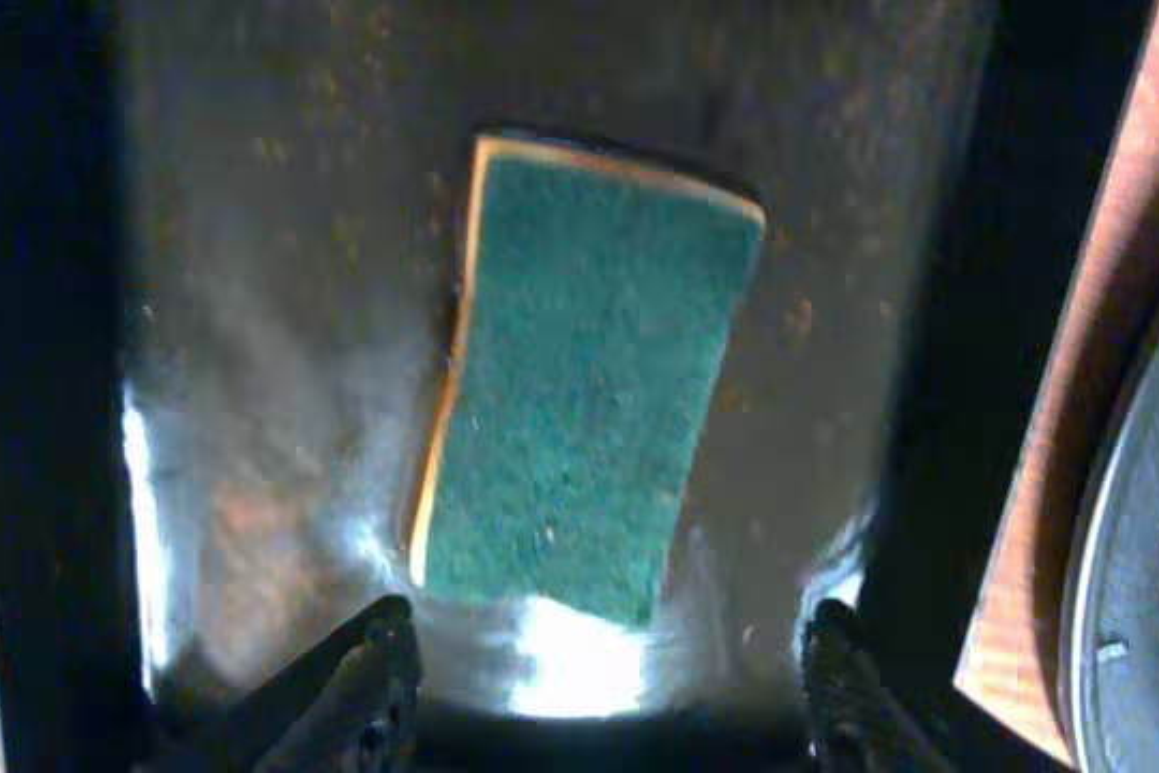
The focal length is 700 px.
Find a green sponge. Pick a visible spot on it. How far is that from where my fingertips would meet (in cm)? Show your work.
Where the fingertips would meet: pixel (604, 635), depth ~ 9.5 cm
Green sponge: pixel (612, 245), depth ~ 12.4 cm
Ahead = object depth - fingertip depth = 12.4 - 9.5 = 2.9 cm
Right of the fingertips ~ 0.1 cm
Down from the fingertips ~ -5.9 cm
Straight-line distance = sqrt(ahead**2 + right**2 + down**2) = sqrt(2.9**2 + 0.1**2 + (-5.9)**2) = 6.6 cm
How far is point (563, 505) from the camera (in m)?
0.138
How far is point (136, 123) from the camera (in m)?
0.137
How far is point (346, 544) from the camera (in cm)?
16.5
